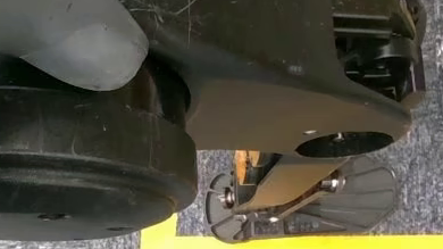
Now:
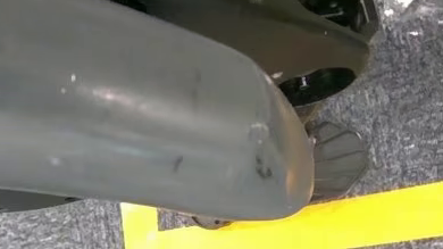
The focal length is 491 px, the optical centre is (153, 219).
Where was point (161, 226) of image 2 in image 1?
[179, 232]
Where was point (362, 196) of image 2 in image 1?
[387, 235]
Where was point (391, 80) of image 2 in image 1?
[436, 121]
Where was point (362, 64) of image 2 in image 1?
[402, 132]
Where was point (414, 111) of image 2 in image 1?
out of view
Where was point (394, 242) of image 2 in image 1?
out of view
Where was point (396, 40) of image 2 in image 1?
out of view
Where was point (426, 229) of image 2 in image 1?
out of view
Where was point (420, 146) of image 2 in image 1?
out of view
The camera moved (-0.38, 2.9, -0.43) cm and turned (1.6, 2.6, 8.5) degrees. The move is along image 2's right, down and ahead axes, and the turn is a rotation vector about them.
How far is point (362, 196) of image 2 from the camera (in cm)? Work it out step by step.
Same point in image 1: (387, 235)
Lens distortion: small
With the camera's turn undone = (387, 235) rotated by (-1.6, -2.6, -8.5) degrees = (361, 216)
Disparity in y = 216 - 196 = 20 px
Pixels from centre = 216 - 219 = -3 px
Depth = (focal length × move down - pixels from centre × move ahead) / disparity = (491 × 2.9 - (-3) × (-0.43)) / 20 = (1423.9 - 1.29) / 20 = 1422.61 / 20 = 71.1 cm
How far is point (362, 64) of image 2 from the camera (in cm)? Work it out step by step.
Same point in image 1: (402, 132)
Lens distortion: small
With the camera's turn undone = (402, 132) rotated by (-1.6, -2.6, -8.5) degrees = (359, 114)
Disparity in y = 114 - 64 = 50 px
Pixels from centre = 114 - 219 = -105 px
Depth = (focal length × move down - pixels from centre × move ahead) / disparity = (491 × 2.9 - (-105) × (-0.43)) / 50 = (1423.9 - 45.15) / 50 = 1378.75 / 50 = 27.6 cm
